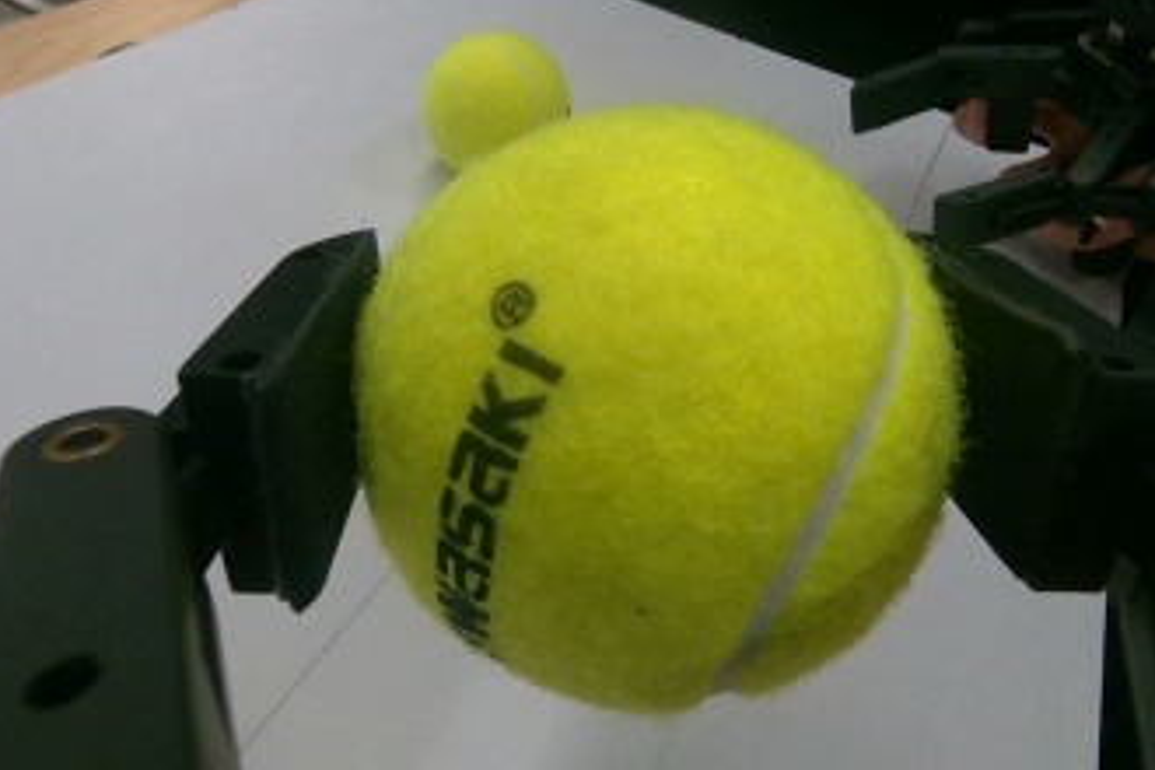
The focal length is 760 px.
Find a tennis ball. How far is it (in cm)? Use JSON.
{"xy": [656, 376], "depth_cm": 7.0}
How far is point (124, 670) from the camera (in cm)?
4.9
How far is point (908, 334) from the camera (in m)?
0.076
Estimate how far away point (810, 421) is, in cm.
7.0
